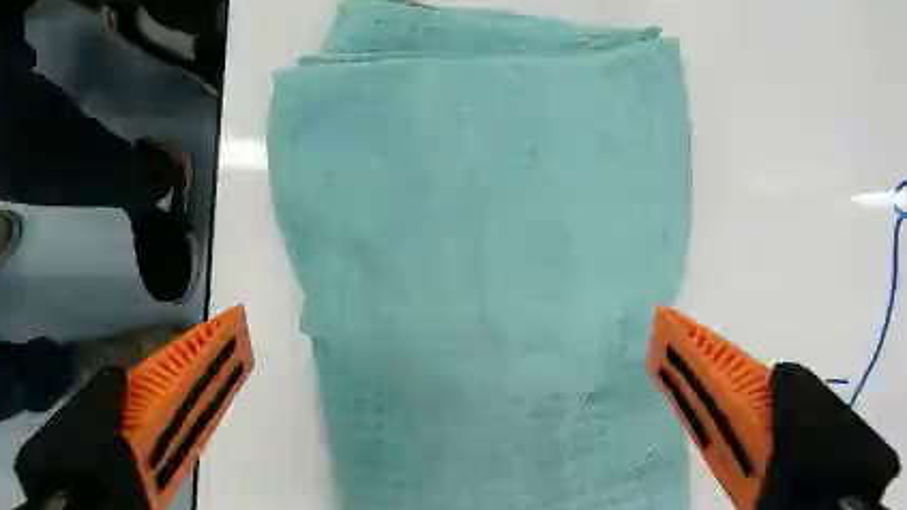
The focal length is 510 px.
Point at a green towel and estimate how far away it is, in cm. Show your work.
Location: (481, 166)
Edges: (303, 286), (676, 286)
Size in the image = 676 - 303 = 373 px
Physical size: about 16.6 cm
Distance from the camera = focal length * physical size / size in the image = 510 * 16.6 / 373 = 22.7 cm
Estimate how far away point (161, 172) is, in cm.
85.4
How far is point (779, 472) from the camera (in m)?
0.112
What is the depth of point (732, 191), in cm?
25.1
